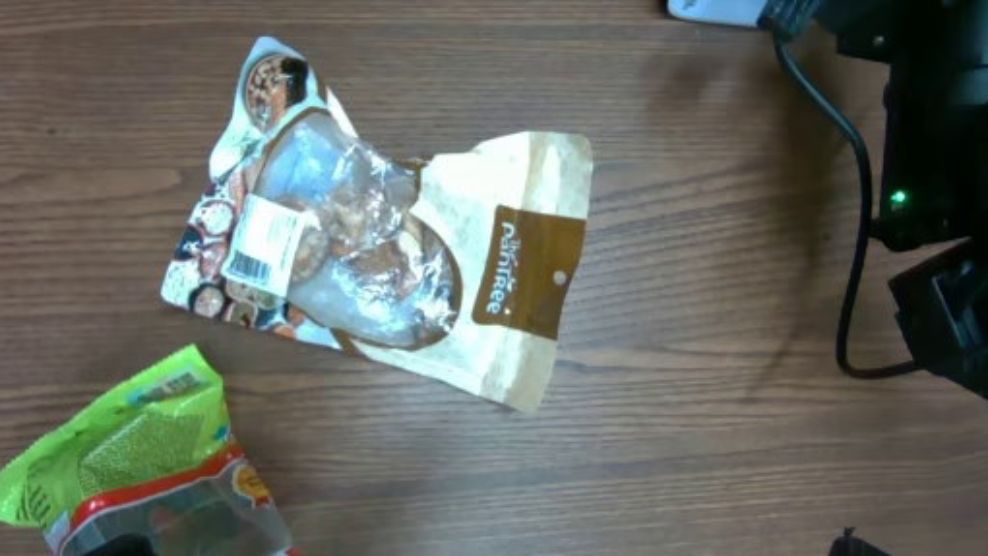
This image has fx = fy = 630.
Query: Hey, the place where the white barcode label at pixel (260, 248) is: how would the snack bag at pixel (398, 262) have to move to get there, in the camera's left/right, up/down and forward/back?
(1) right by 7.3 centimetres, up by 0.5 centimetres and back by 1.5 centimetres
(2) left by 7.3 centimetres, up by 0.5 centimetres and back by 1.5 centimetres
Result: (2) left by 7.3 centimetres, up by 0.5 centimetres and back by 1.5 centimetres
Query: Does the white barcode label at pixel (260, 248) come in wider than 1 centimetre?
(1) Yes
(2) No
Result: (1) Yes
